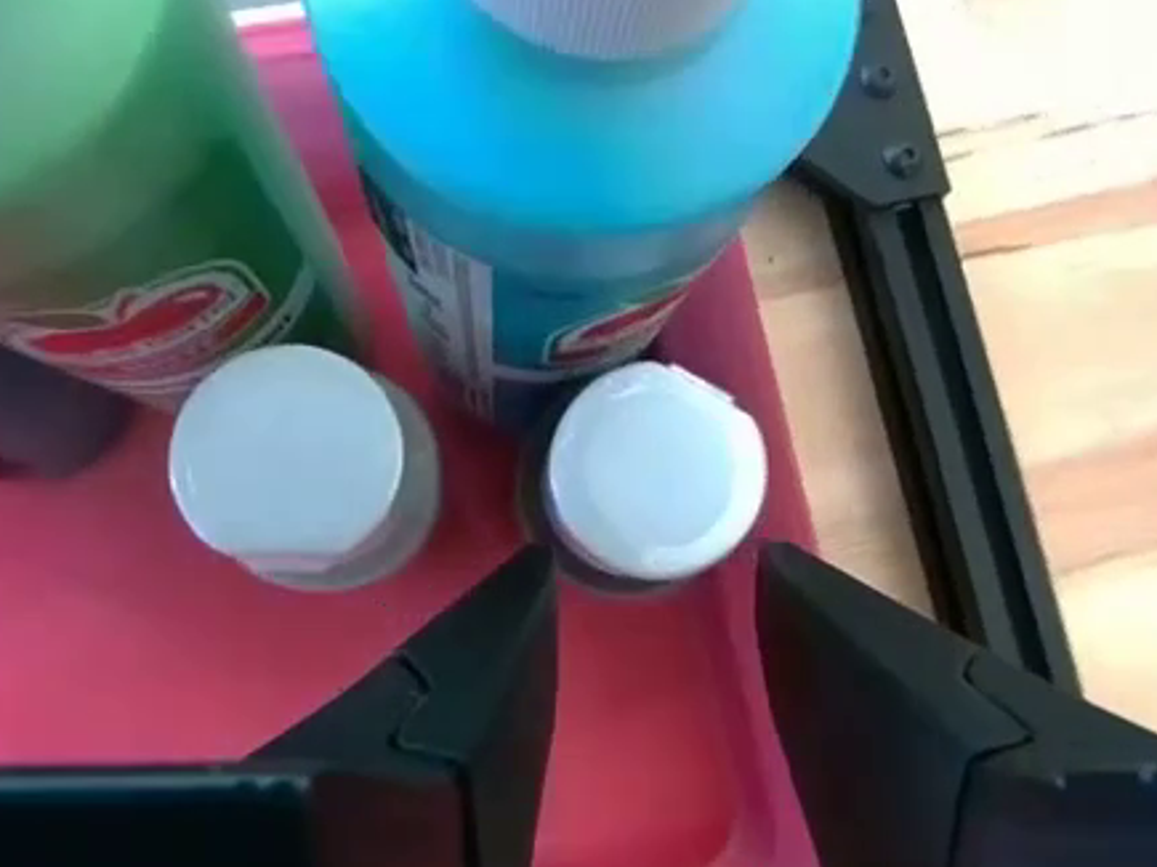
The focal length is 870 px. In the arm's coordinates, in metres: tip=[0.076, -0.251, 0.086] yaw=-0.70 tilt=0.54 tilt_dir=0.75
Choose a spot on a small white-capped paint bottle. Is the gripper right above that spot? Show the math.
Small white-capped paint bottle: at (307, 450)
Where the gripper would land: (677, 586)
Offset right in the picture ≈ -0.045 m
Offset up in the picture ≈ 0.016 m
Picture right, in the arm's axes = (cos(yaw), sin(yaw)) = (cos(-0.70), sin(-0.70)) = (0.765, -0.644)
Picture up, in the arm's axes = (-sin(yaw), cos(yaw)) = (0.644, 0.765)
Move = offset right * picture right + offset up * picture up = -0.045 * (0.765, -0.644) + 0.016 * (0.644, 0.765) = (-0.024, 0.041) m
New position = tip + move = (0.076, -0.251) + (-0.024, 0.041) = (0.052, -0.210) m
Length of the move = sqrt((-0.024)^2 + 0.041^2) = 0.048 m
Lined up (within 0.02 m)? 0.048 >= 0.02, so no
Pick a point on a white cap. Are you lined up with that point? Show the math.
White cap: at (655, 464)
Where the gripper would land: (677, 586)
Offset right in the picture ≈ -0.004 m
Offset up in the picture ≈ 0.015 m
Picture right, in the arm's axes = (cos(yaw), sin(yaw)) = (cos(-0.70), sin(-0.70)) = (0.765, -0.644)
Picture up, in the arm's axes = (-sin(yaw), cos(yaw)) = (0.644, 0.765)
Move = offset right * picture right + offset up * picture up = -0.004 * (0.765, -0.644) + 0.015 * (0.644, 0.765) = (0.007, 0.014) m
New position = tip + move = (0.076, -0.251) + (0.007, 0.014) = (0.083, -0.237) m
Length of the move = sqrt(0.007^2 + 0.014^2) = 0.016 m
Lined up (within 0.02 m)? 0.016 < 0.02, so yes
